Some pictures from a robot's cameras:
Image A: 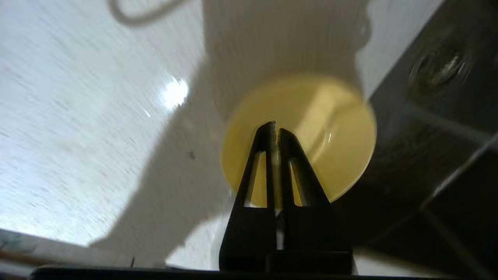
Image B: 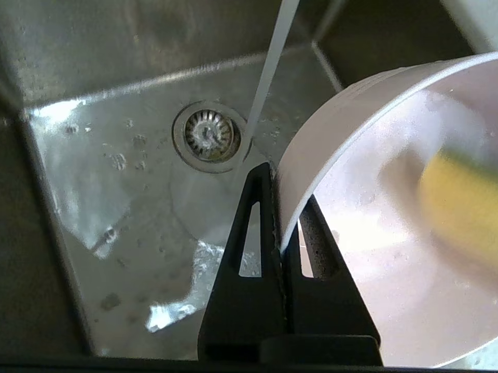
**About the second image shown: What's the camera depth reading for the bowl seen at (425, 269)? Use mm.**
~164 mm

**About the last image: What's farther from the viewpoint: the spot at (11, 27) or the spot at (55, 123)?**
the spot at (55, 123)

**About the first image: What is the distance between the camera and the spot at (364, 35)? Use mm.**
~228 mm

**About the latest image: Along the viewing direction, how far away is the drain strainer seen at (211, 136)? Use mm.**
~507 mm

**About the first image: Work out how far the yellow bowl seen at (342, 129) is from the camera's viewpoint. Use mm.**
~237 mm

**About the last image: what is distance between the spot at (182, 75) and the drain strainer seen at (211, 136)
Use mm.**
~108 mm

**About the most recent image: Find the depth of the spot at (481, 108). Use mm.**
~144 mm

